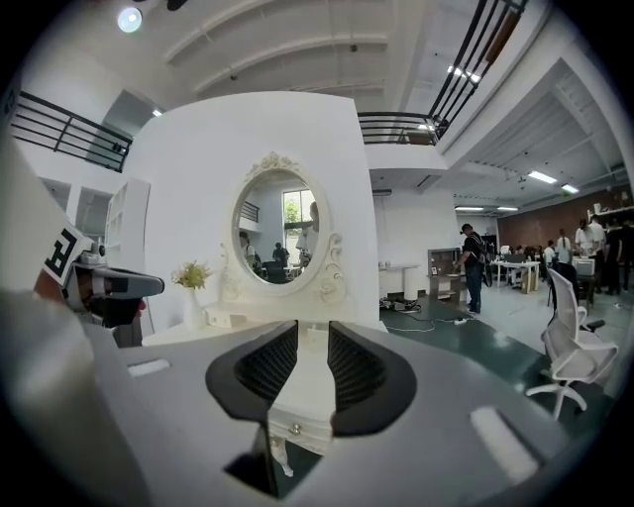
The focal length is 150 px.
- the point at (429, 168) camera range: 1.942 meters
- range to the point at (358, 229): 0.657 meters
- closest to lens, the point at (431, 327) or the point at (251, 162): the point at (251, 162)
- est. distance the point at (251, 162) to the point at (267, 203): 0.259 meters
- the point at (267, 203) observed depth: 0.750 meters
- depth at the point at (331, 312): 0.640 meters
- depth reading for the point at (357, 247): 0.654 meters
